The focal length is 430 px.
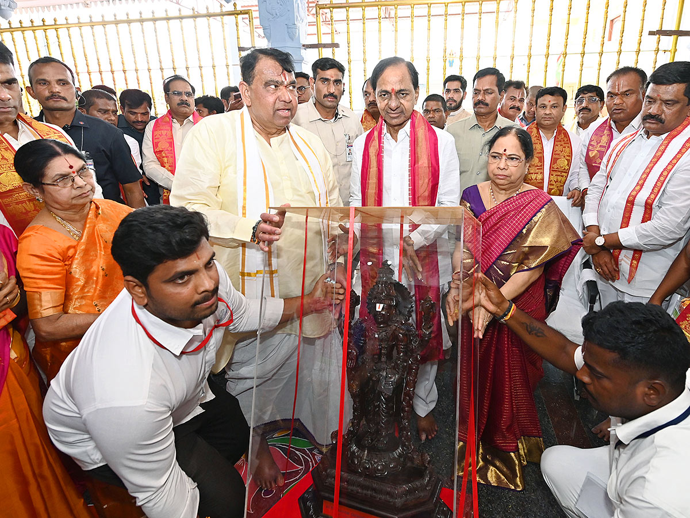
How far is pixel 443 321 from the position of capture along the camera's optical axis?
146cm

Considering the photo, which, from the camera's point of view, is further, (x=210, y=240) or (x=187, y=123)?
(x=187, y=123)

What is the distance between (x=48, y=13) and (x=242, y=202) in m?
15.5

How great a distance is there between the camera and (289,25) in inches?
250

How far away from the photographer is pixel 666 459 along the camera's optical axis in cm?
118

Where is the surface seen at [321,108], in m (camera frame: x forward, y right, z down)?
(3.75, -0.20, -1.32)

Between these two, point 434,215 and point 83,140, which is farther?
point 83,140

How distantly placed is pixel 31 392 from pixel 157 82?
14.2m

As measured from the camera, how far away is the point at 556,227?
2.00 metres

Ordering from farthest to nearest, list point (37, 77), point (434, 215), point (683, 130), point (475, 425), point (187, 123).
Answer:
point (187, 123) > point (37, 77) > point (683, 130) > point (475, 425) > point (434, 215)

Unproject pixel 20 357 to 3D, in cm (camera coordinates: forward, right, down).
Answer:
(173, -131, 40)

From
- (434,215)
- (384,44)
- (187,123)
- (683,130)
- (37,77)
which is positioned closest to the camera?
(434,215)

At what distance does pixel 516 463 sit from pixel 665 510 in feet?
3.41

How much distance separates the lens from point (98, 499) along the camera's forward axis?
180 cm

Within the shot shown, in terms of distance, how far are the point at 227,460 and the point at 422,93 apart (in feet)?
41.9

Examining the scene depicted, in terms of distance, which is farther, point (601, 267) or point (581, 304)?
point (581, 304)

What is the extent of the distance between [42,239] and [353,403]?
1.45m

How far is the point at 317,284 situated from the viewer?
1.60 metres

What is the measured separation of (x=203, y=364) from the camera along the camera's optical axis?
172 centimetres

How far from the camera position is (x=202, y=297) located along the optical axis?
56.9 inches

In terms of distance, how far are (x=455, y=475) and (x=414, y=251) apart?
2.54 feet

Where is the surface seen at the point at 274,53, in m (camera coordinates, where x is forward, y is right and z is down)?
(2.10, -0.35, -1.01)

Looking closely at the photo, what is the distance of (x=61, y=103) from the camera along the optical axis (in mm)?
3004
